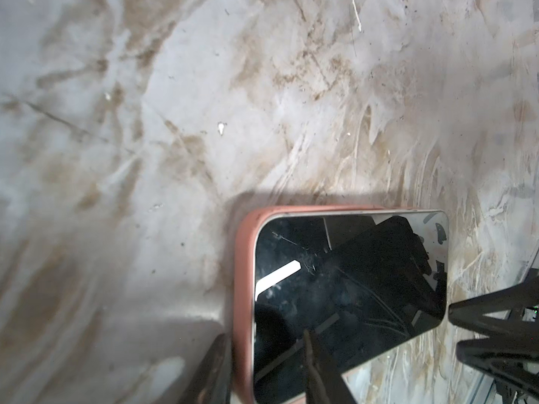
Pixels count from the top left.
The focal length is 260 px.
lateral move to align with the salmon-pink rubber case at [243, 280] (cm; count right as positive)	-0.8
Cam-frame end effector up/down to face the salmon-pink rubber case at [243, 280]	up
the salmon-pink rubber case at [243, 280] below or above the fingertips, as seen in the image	above
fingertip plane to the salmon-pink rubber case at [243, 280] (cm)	1.0
